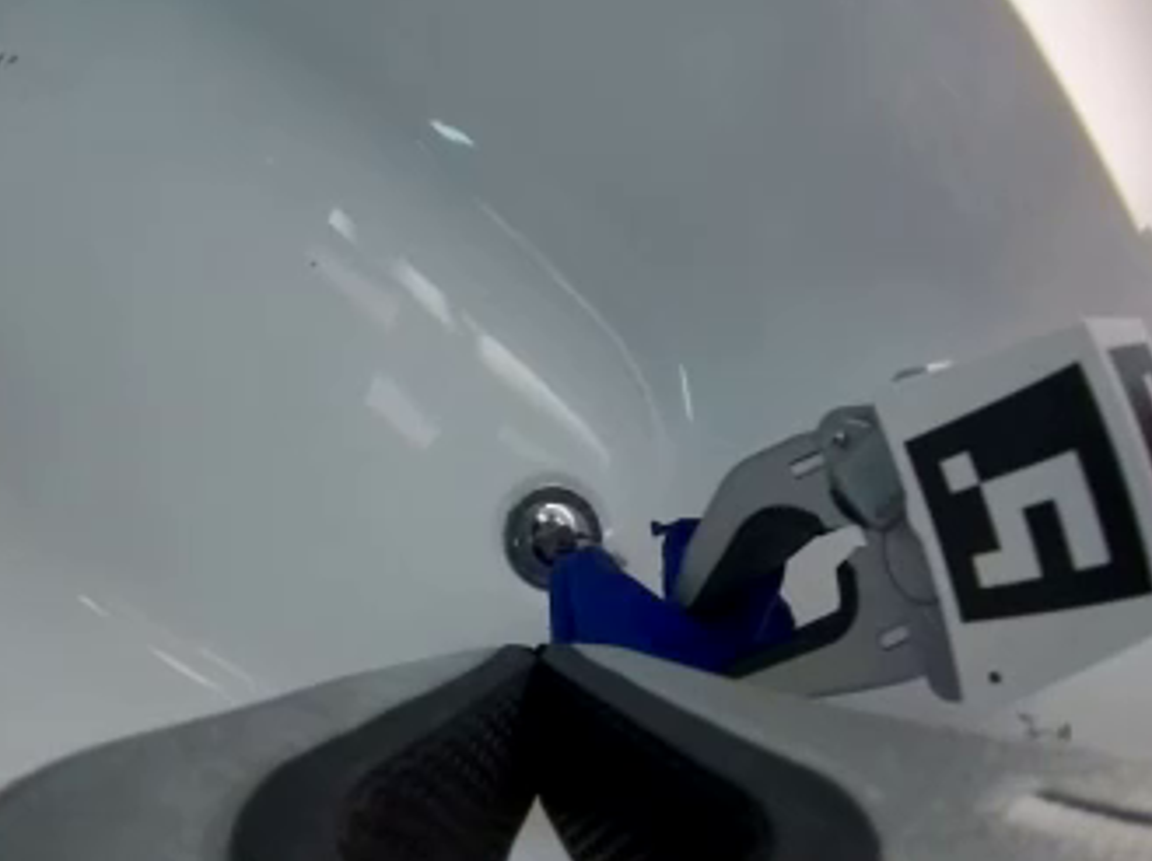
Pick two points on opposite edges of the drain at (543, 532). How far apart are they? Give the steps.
Actual size ≈ 6.2 cm
Edge pixels: (512, 562), (581, 498)
Size in the image = sqrt((581 - 512)^2 + (562 - 498)^2) = 94 px
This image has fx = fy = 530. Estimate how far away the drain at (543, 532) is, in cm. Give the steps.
Depth = focal length * actual size / size in the image = 530 * 6.2 / 94 = 35.0 cm
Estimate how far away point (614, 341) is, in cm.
37.5
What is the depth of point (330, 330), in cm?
31.2
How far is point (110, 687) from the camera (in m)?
0.219
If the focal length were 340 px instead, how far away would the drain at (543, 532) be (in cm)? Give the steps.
Depth = focal length * actual size / size in the image = 340 * 6.2 / 94 = 22.4 cm
